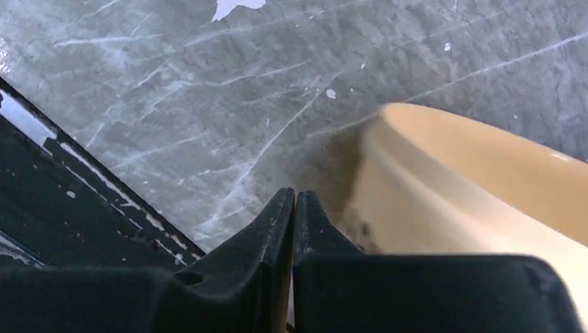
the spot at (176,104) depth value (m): 0.26
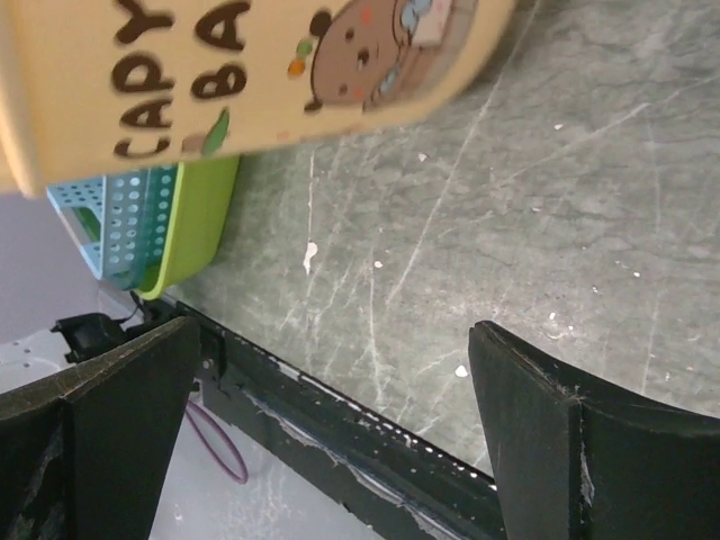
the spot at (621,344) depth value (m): 0.29
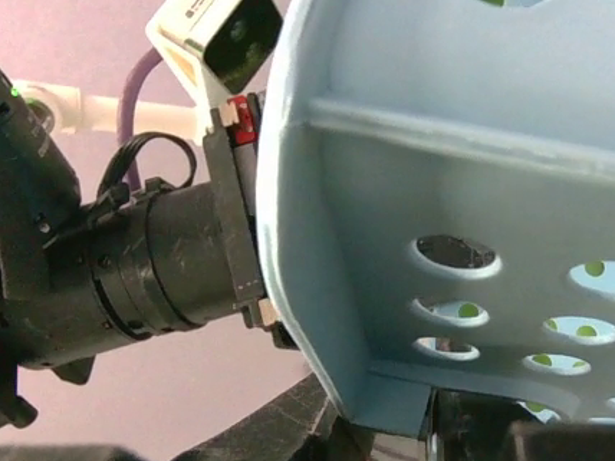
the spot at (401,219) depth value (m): 0.07
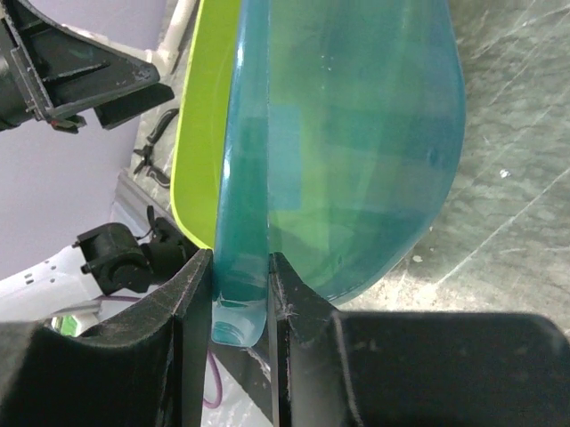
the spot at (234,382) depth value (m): 0.49
